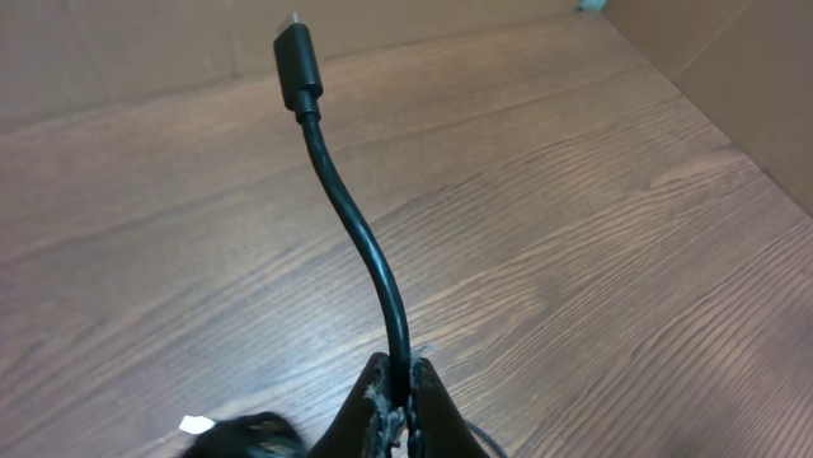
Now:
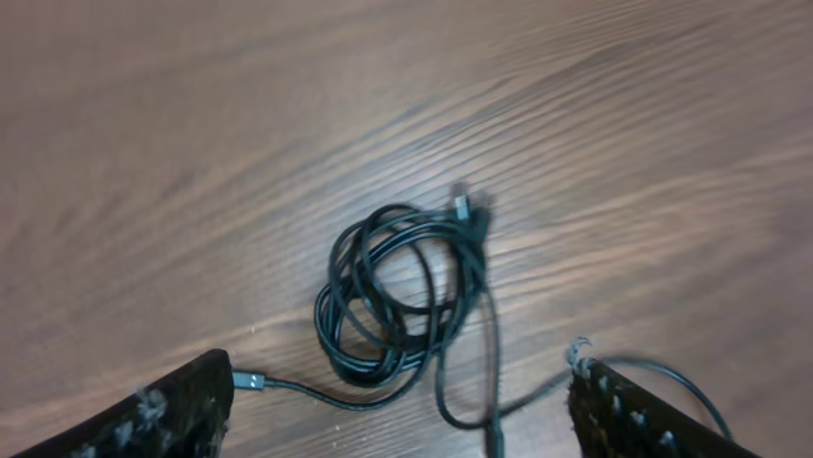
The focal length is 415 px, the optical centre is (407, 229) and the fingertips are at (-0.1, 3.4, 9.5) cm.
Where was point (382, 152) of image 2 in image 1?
[267, 281]
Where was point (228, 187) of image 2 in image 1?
[140, 324]
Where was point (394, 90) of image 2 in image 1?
[271, 237]
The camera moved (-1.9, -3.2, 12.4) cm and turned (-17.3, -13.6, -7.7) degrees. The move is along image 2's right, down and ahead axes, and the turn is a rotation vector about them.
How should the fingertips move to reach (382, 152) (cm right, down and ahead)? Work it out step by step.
Same point in image 1: (267, 281)
Lens distortion: small
Without the rotation = (267, 281) rotated by (17.3, 13.6, 7.7) degrees = (373, 143)
Disparity in x = 373 − 382 = -9 px, too small to triangulate
Estimated depth ≈ 30.9 cm
Right of the camera = (x − centre x) × depth / focal length = (382 − 407) × 30.9 / 415 = -1.9 cm
Down from the camera = (y − centre y) × depth / focal length = (152 − 229) × 30.9 / 415 = -5.7 cm
Offset = (right, down, depth) − fingertips = (-1.9, -5.7, 30.9) − (-0.1, 3.4, 9.5) = (-1.8, -9.1, 21.4) cm
Between the fingers? no
